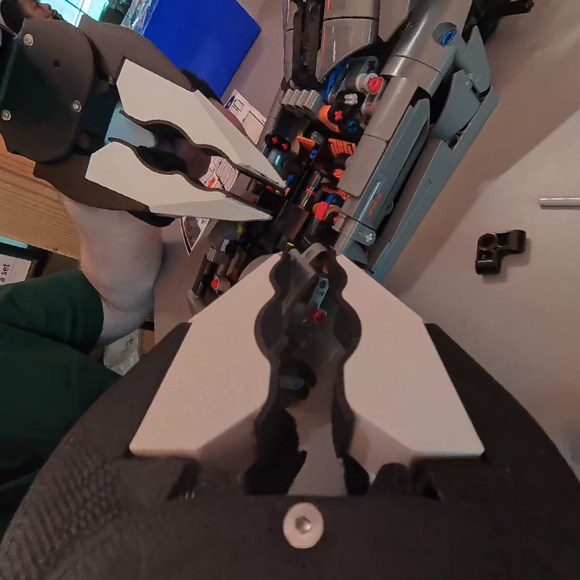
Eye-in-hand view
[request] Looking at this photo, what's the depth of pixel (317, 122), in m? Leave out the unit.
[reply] 0.183
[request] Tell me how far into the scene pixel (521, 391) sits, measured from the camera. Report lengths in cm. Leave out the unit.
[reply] 11.2
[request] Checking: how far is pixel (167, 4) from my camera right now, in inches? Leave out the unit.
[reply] 14.4
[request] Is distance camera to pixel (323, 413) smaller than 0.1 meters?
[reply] No
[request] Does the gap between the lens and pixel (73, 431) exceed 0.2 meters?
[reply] No
